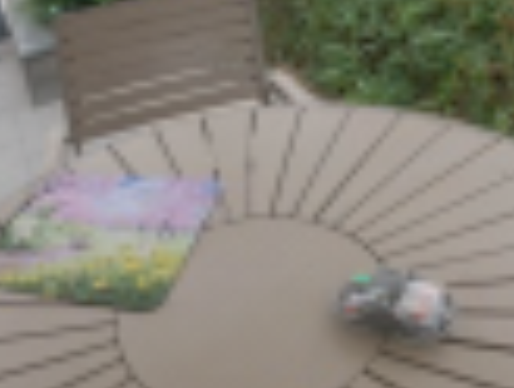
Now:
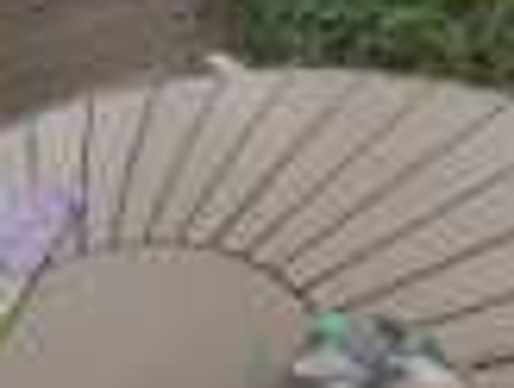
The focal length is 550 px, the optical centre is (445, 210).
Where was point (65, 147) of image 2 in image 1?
[192, 148]
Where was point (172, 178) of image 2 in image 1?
[281, 178]
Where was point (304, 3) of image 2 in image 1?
[342, 16]
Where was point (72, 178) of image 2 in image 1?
[207, 172]
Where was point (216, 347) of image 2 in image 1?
[323, 271]
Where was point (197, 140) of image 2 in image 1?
[293, 154]
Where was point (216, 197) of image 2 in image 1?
[313, 191]
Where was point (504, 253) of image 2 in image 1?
[481, 233]
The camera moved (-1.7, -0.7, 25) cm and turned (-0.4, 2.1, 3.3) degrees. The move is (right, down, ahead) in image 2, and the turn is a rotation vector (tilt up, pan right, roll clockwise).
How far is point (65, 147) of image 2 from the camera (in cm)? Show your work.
In image 1: (192, 148)
Lens distortion: too large to triangulate
Estimated depth ≈ 40.5 cm
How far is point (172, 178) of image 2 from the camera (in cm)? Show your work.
In image 1: (281, 178)
Lens distortion: too large to triangulate
Estimated depth ≈ 36.7 cm
